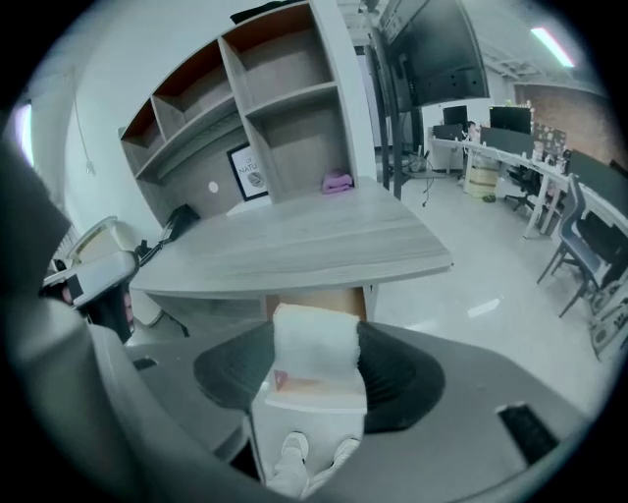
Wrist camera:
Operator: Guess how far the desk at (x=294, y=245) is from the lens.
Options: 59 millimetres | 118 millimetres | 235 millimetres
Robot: 235 millimetres
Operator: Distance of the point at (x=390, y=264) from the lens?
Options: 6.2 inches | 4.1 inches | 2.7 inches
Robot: 6.2 inches
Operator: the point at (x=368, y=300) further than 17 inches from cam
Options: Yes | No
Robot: No
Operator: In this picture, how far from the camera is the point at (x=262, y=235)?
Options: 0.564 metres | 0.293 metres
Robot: 0.293 metres
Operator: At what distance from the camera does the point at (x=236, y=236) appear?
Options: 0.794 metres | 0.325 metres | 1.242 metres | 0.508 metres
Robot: 0.325 metres
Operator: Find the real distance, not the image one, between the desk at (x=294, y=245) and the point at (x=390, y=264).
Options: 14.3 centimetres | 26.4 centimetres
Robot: 14.3 centimetres
